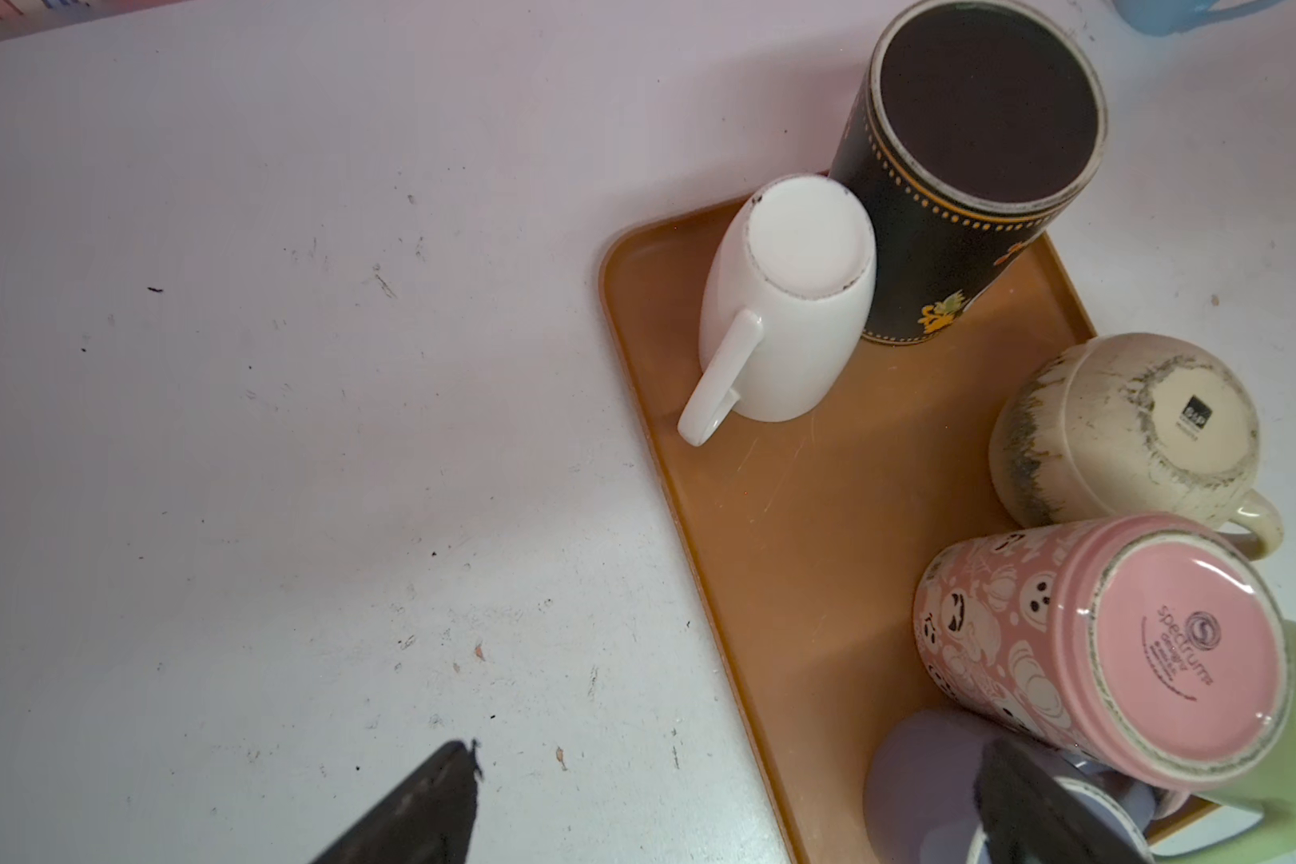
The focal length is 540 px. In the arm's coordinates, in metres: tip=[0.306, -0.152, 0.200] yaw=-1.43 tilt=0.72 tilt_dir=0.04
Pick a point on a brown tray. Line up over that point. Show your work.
Brown tray: pixel (820, 504)
Where the gripper would land: (689, 676)
Offset right in the picture ≈ 0.071 m
Offset up in the picture ≈ 0.083 m
Picture right, in the arm's axes = (cos(yaw), sin(yaw)) = (cos(-1.43), sin(-1.43)) = (0.140, -0.990)
Picture up, in the arm's axes = (-sin(yaw), cos(yaw)) = (0.990, 0.140)
Move = offset right × picture right + offset up × picture up = 0.071 × (0.140, -0.990) + 0.083 × (0.990, 0.140) = (0.092, -0.059) m
Goal = tip + move = (0.306, -0.152) + (0.092, -0.059) = (0.398, -0.211) m
Distance to move = √(0.092² + (-0.059)²) = 0.109 m
Lined up to begin with (within 0.02 m)? 0.109 ≥ 0.02, so no
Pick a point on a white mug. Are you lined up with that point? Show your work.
White mug: pixel (793, 268)
Where the gripper would land: (689, 676)
Offset right in the picture ≈ 0.035 m
Offset up in the picture ≈ 0.149 m
Picture right, in the arm's axes = (cos(yaw), sin(yaw)) = (cos(-1.43), sin(-1.43)) = (0.140, -0.990)
Picture up, in the arm's axes = (-sin(yaw), cos(yaw)) = (0.990, 0.140)
Move = offset right × picture right + offset up × picture up = 0.035 × (0.140, -0.990) + 0.149 × (0.990, 0.140) = (0.152, -0.014) m
Goal = tip + move = (0.306, -0.152) + (0.152, -0.014) = (0.458, -0.166) m
Distance to move = √(0.152² + (-0.014)²) = 0.153 m
Lined up (within 0.02 m)? 0.153 ≥ 0.02, so no
